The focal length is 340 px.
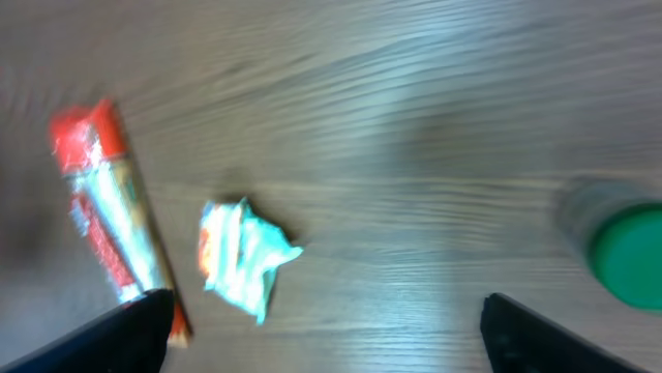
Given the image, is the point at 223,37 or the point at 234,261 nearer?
the point at 223,37

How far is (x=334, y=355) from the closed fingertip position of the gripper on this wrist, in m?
0.34

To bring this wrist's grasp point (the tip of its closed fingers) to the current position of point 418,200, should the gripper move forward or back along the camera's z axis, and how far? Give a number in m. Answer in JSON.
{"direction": "forward", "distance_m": 0.219}

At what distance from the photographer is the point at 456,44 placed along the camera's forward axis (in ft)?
0.89

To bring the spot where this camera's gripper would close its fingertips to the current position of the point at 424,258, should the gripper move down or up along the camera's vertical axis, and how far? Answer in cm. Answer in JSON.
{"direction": "down", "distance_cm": 3.7}

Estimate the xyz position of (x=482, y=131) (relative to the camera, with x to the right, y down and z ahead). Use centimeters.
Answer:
(13.1, -4.6, 28.3)

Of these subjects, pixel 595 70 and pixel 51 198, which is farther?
pixel 51 198

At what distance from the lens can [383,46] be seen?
28.7 cm

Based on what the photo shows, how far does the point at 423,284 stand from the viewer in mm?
334

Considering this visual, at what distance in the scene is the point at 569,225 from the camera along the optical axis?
260mm

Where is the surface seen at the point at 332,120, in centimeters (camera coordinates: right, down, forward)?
(0.4, -6.0, 31.7)

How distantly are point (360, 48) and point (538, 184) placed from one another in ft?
0.63

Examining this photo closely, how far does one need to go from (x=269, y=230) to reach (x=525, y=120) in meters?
0.25

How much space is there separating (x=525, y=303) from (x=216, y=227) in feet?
1.00

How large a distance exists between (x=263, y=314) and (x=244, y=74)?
26.0 centimetres

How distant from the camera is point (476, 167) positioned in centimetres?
29.2

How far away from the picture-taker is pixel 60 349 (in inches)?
2.38

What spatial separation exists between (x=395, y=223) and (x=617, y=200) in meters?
0.17

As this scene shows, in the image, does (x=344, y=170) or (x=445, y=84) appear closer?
(x=445, y=84)

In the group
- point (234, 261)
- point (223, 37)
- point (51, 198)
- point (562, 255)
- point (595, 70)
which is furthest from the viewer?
point (51, 198)

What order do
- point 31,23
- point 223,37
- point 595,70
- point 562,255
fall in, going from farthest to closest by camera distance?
point 31,23, point 223,37, point 562,255, point 595,70

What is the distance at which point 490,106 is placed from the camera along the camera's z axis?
10.87 inches

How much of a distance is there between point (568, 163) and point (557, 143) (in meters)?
0.02

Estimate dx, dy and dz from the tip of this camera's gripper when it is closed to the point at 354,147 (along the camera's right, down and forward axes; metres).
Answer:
(0.025, -0.070, 0.223)

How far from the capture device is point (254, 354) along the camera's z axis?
1.389ft

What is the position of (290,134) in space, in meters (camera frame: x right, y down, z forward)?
(-0.037, -0.050, 0.332)

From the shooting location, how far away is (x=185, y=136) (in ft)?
1.21
